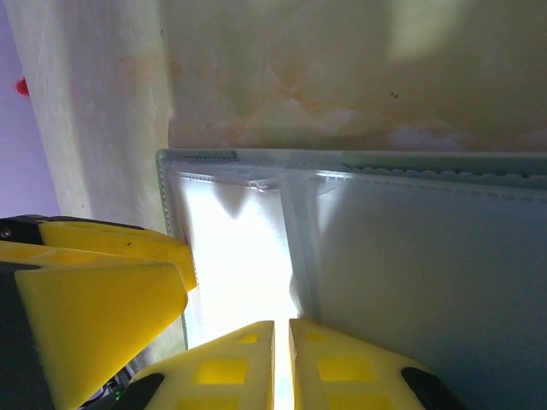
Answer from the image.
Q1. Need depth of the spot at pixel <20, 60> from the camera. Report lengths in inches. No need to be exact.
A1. Close to 16 in.

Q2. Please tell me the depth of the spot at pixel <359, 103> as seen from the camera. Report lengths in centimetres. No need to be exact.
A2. Roughly 7 cm.

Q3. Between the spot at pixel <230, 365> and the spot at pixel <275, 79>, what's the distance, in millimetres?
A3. Best guess: 69 mm.

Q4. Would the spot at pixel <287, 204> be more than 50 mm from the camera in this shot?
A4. yes

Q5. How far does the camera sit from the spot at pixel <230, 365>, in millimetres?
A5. That's 71 mm.

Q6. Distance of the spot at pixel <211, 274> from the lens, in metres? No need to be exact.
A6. Looks like 0.13 m.

